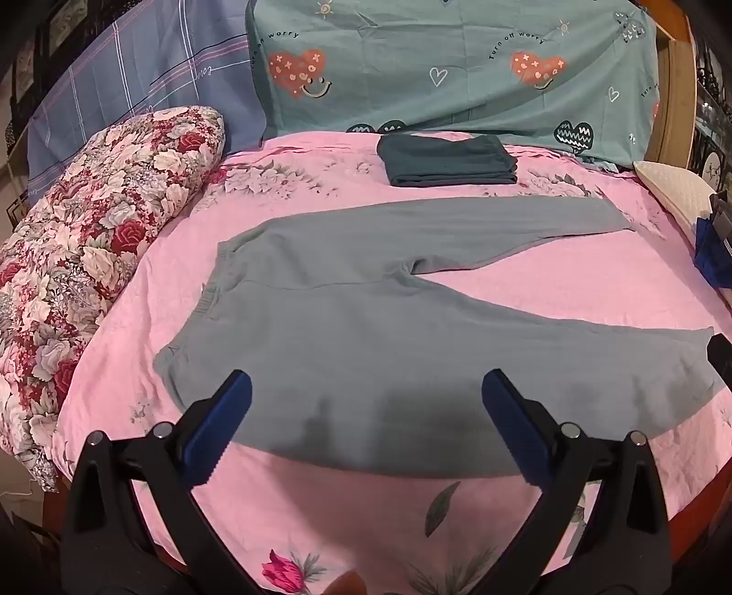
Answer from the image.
Which is at less depth: the pink flowery bed sheet located at (525, 302) or the point at (203, 126)? Format: JSON
=> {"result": "pink flowery bed sheet located at (525, 302)"}
The grey pants located at (366, 329) and the point at (300, 188): which of them is farther from the lens? Format: JSON
=> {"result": "point at (300, 188)"}
Nearer to camera: the point at (496, 181), or the point at (198, 306)? Format: JSON
=> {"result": "point at (198, 306)"}
